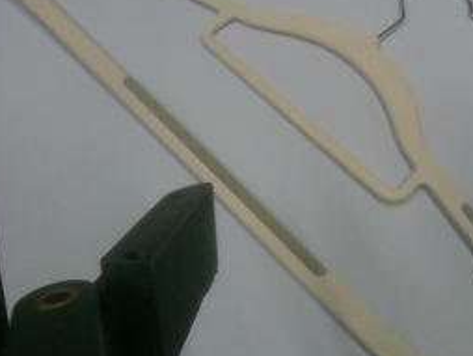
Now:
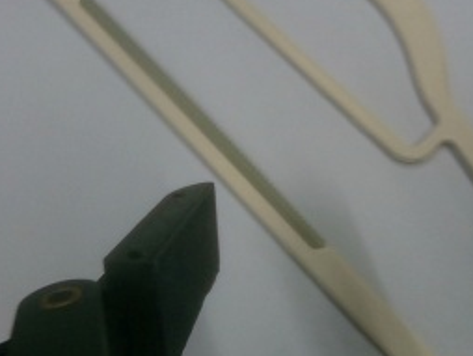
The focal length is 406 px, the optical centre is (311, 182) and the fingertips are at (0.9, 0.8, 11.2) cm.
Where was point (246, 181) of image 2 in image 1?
[256, 217]
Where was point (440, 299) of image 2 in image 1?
[426, 316]
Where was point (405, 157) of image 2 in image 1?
[388, 198]
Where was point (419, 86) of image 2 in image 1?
[399, 140]
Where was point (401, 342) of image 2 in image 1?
[394, 353]
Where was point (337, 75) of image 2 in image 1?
[331, 132]
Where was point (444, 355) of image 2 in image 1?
out of view
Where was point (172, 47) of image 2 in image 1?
[196, 114]
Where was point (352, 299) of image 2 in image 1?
[353, 319]
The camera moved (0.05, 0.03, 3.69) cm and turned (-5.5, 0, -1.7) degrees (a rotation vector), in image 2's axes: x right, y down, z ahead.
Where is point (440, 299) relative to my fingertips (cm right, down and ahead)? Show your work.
In image 1: (426, 316)
Lens distortion: small
With the camera's turn undone = (426, 316) rotated by (5.5, 0, 1.7) degrees = (420, 277)
Parallax in y = 277 - 299 = -22 px
Pixels from centre = 277 - 182 = 95 px
Depth = (focal length × move down - pixels from centre × move ahead) / parallax = (406 × 0.03 - 95 × 3.69) / (-22) = (12.18 - 350.55) / (-22) = -338.37 / (-22) = 15.4 cm
Right of the camera = (x - centre x) × depth / focal length = (440 - 311) × 15.4 / 406 = 4.9 cm
Down from the camera = (y - centre y) × depth / focal length = (299 - 182) × 15.4 / 406 = 4.4 cm
From the fingertips = (right, down, depth) - fingertips = (4.9, 4.4, 15.4) - (0.9, 0.8, 11.2) = (4.0, 3.6, 4.2) cm
Between the fingers? no
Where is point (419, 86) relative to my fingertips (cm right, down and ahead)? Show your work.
In image 1: (399, 140)
Lens distortion: small
With the camera's turn undone = (399, 140) rotated by (5.5, 0, 1.7) degrees = (402, 103)
Parallax in x = 402 - 419 = -17 px
Pixels from centre = 402 - 311 = 91 px
Depth = (focal length × move right - pixels from centre × move ahead) / parallax = (406 × 0.05 - 91 × 3.69) / (-17) = (20.3 - 335.79) / (-17) = -315.49 / (-17) = 18.6 cm
Right of the camera = (x - centre x) × depth / focal length = (419 - 311) × 18.6 / 406 = 4.9 cm
Down from the camera = (y - centre y) × depth / focal length = (86 - 182) × 18.6 / 406 = -4.4 cm
From the fingertips = (right, down, depth) - fingertips = (4.9, -4.4, 18.6) - (0.9, 0.8, 11.2) = (4.0, -5.2, 7.4) cm
Between the fingers? no
